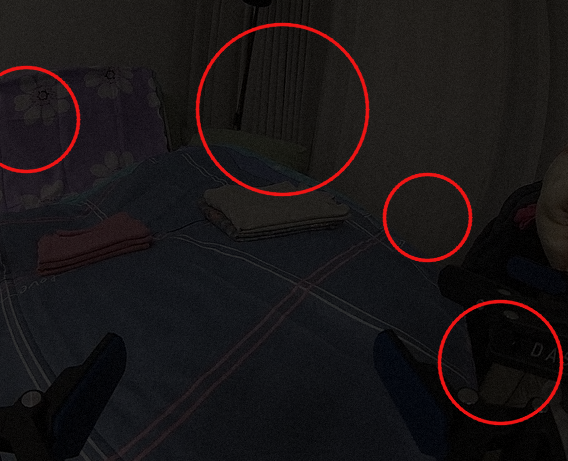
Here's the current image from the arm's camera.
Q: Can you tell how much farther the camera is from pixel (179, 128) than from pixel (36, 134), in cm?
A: 63.3
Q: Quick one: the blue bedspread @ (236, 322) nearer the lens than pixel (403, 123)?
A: Yes.
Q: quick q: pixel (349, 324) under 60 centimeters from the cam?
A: Yes.
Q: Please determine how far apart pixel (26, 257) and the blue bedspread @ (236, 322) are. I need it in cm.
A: 50.0
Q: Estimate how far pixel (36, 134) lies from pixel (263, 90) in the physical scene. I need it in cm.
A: 93.9
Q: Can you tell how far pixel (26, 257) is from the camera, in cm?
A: 44.7
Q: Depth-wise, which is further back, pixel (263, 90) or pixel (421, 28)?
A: pixel (263, 90)
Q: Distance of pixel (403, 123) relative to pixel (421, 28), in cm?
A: 39.0
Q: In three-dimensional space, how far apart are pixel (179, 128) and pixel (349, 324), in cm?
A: 136.4
